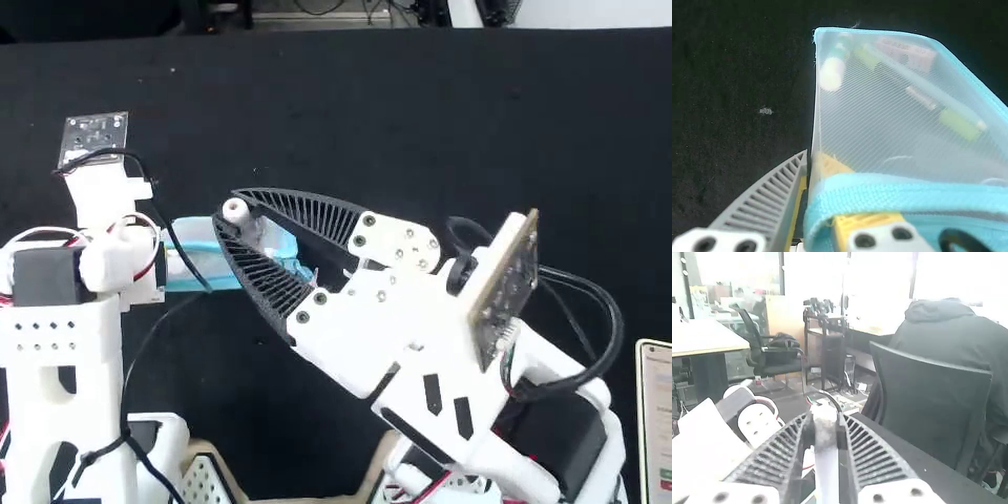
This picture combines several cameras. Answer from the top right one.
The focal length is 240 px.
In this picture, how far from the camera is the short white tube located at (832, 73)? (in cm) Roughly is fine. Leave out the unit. 24
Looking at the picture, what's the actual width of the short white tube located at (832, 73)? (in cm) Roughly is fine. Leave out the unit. 2
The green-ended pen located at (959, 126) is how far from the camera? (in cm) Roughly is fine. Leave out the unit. 22
